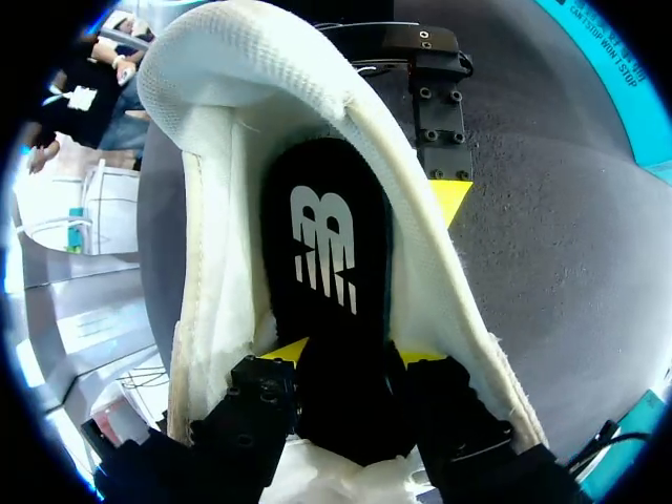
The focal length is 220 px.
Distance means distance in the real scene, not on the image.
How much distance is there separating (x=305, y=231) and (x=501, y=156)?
4.99 inches

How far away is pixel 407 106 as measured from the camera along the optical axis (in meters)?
0.116

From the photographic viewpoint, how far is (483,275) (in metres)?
0.116

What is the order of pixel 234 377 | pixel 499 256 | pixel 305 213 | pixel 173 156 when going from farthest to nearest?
pixel 173 156 → pixel 499 256 → pixel 305 213 → pixel 234 377

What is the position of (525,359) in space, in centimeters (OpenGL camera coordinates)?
(12.6, -7.3, -11.0)

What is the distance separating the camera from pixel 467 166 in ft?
0.236

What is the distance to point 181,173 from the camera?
0.170m

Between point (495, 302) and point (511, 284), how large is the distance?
0.054 ft

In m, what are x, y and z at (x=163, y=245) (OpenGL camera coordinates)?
(-0.216, 0.015, -0.186)

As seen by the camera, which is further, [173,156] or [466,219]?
[173,156]

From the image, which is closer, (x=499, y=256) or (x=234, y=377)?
(x=234, y=377)

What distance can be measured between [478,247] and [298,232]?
0.329 ft

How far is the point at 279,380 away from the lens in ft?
0.231

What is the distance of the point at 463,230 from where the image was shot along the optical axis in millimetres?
117

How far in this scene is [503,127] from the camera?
0.101m

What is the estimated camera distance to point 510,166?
0.341 ft

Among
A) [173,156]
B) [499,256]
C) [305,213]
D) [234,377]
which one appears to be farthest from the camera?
[173,156]

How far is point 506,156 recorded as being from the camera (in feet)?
0.341

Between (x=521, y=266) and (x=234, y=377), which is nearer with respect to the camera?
(x=234, y=377)

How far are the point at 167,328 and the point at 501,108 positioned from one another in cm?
40.4

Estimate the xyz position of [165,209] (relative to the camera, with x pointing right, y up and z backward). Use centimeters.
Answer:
(-21.2, 5.6, -18.1)

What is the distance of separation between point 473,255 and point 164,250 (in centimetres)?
29.4

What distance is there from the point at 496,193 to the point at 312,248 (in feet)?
0.365
